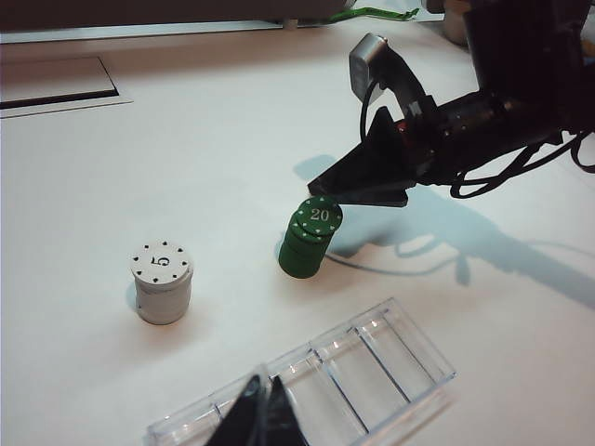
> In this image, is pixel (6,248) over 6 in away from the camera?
Yes.
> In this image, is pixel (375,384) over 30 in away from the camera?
No.
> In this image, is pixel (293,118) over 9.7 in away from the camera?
Yes.
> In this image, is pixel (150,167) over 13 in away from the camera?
Yes.
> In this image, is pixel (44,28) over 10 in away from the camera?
Yes.
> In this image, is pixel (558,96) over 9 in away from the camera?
Yes.
